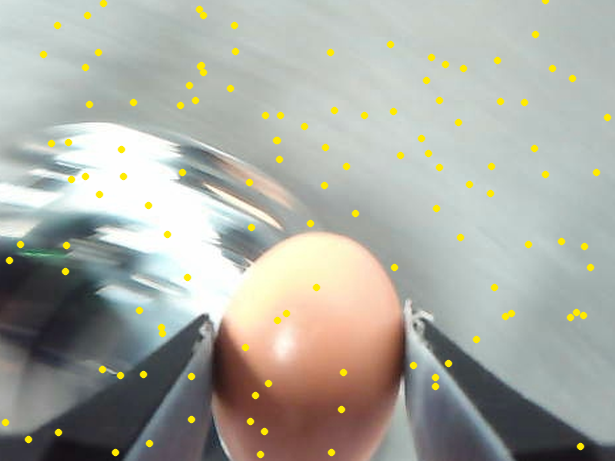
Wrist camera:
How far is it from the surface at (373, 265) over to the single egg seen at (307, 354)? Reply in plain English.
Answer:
It's about 2.9 centimetres.
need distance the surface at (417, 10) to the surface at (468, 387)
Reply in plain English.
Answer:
The distance is about 47.4 centimetres.
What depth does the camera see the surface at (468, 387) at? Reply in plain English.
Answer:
Looks like 9.6 centimetres.
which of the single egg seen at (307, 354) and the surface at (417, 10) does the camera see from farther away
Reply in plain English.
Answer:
The surface at (417, 10), I'd say.
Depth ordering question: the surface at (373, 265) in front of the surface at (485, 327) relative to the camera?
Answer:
Yes.
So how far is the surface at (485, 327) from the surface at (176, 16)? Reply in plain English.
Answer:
Looks like 38.0 centimetres.
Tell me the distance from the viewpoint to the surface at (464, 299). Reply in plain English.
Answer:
It's about 40.2 centimetres away.
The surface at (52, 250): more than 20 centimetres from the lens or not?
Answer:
Yes.
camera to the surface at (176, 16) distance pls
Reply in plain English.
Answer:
Roughly 53.9 centimetres from the viewpoint.
